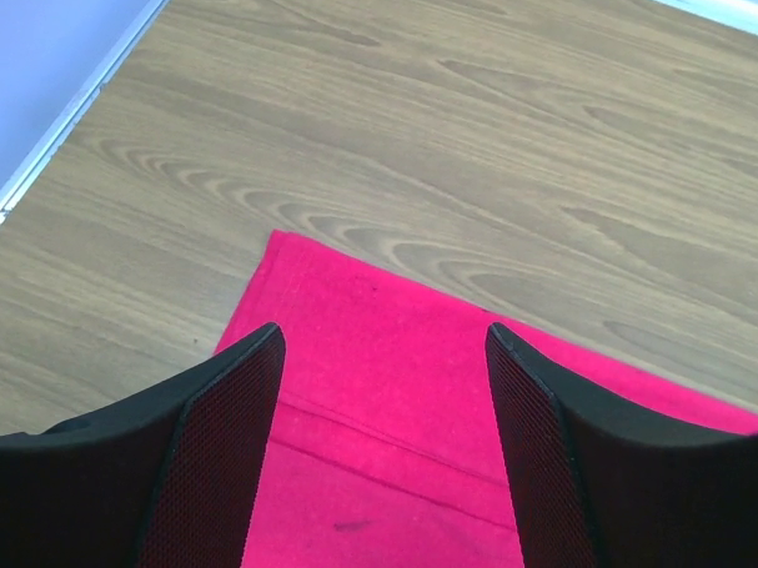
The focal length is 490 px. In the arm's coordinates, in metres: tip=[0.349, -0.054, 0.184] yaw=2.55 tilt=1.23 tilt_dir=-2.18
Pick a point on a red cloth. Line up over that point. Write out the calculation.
Red cloth: pixel (383, 474)
Where the gripper would land: (375, 398)
Gap right in the image ≈ 0.006 m
Gap up in the image ≈ -0.044 m
Image right, in the arm's axes = (cos(yaw), sin(yaw)) = (cos(2.55), sin(2.55)) = (-0.830, 0.558)
Image up, in the arm's axes = (-sin(yaw), cos(yaw)) = (-0.558, -0.830)
Move = gap right * image right + gap up * image up = 0.006 * (-0.830, 0.558) + (-0.044) * (-0.558, -0.830) = (0.020, 0.040) m
Goal = tip + move = (0.349, -0.054) + (0.020, 0.040) = (0.369, -0.014) m
Length of the move = sqrt(0.020^2 + 0.040^2) = 0.045 m
Lined up before moving (within 0.02 m)? 0.045 >= 0.02, so no
